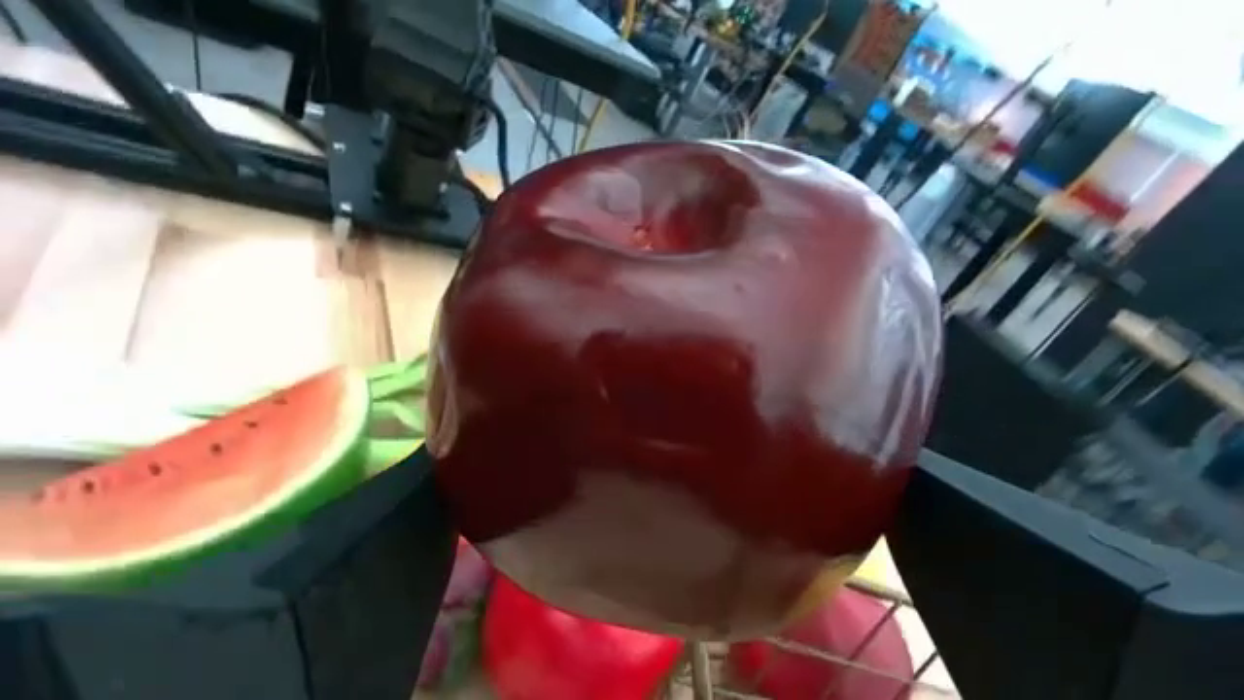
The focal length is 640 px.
### Trimming the image from the bottom edge upward, which of the red apple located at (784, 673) or the red fruit located at (689, 333) stays visible longer?
The red fruit

### A time-of-flight sensor at the camera times light round trips. Which gives the shorter round trip: the red fruit located at (689, 333) or the red apple?
The red fruit

### With y pointing up, when moving the mouse from the red apple to the red fruit located at (689, 333), is the vertical offset negative or positive?
Positive

### Subtracting the camera distance of the red apple from that of the red fruit located at (689, 333), is the result positive or negative?
Negative

